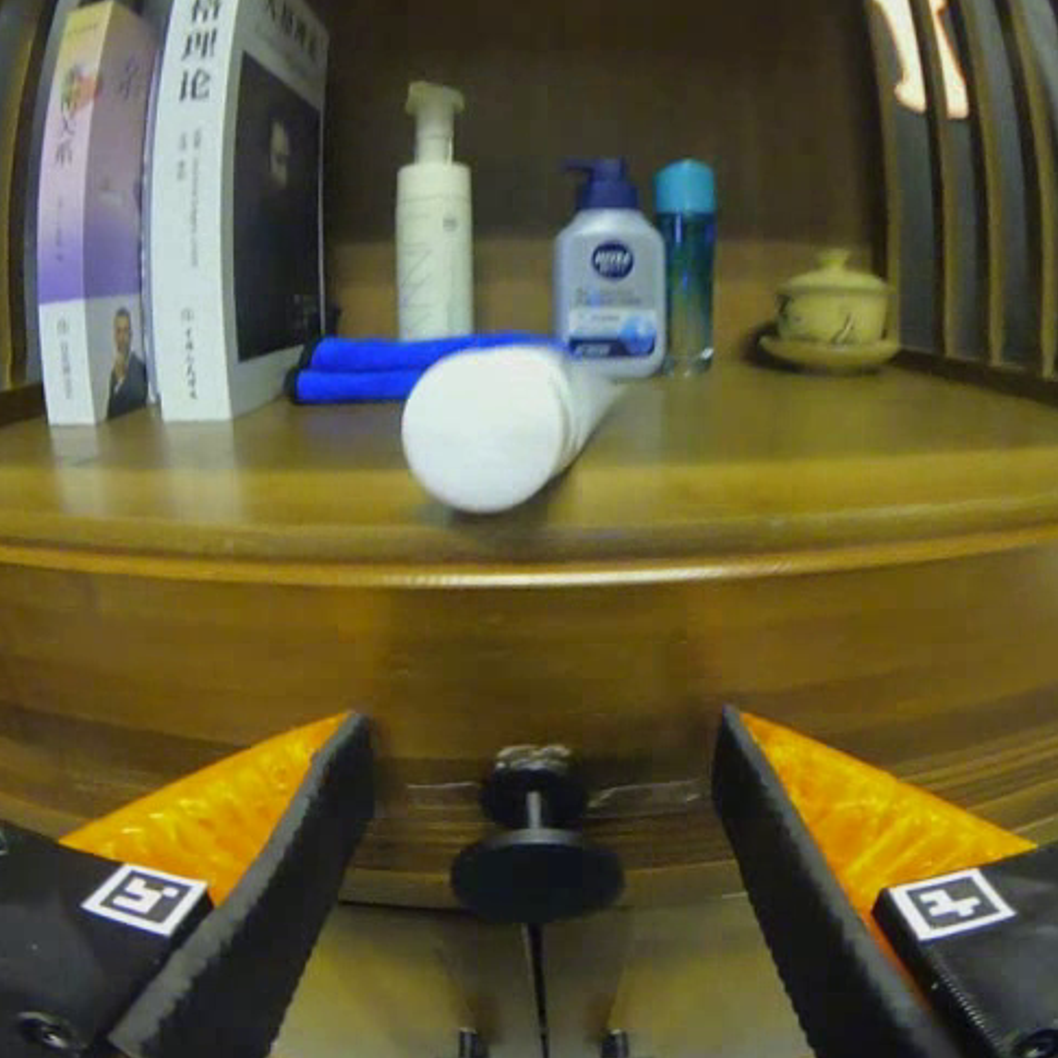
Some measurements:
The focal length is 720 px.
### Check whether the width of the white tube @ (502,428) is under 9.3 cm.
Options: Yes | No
Yes

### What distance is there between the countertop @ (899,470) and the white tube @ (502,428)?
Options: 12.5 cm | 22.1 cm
12.5 cm

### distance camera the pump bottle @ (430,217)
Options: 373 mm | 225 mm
373 mm

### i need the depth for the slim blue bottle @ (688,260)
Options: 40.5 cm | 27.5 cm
40.5 cm

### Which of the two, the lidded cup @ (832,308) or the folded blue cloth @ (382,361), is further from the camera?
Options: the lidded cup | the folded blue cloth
the lidded cup

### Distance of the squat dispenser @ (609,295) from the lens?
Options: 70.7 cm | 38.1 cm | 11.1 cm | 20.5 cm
38.1 cm

